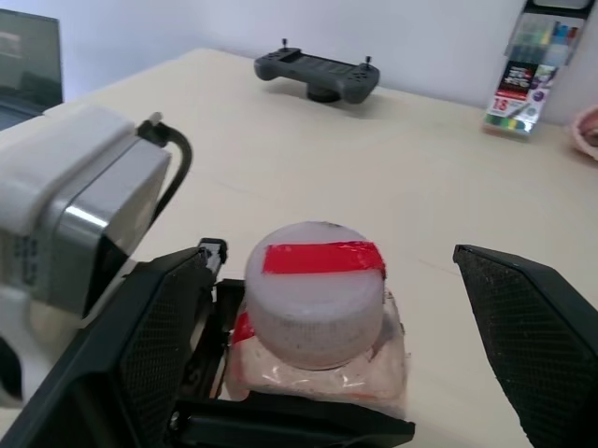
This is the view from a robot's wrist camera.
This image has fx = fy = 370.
1. More than 40 millimeters between the camera and the red-and-white cap at pixel <317, 284>? Write 1 for yes and 0 for no.
1
2. Calculate the distance from the spot at <72, 149> to the spot at <263, 306>.
About 59 millimeters
3. Would you say the spot at <292, 284> sits under 200 millimeters away from the camera? Write 1 for yes and 0 for no.
1
4. How far off is the spot at <144, 209> from whoever took this picture?
About 103 millimeters
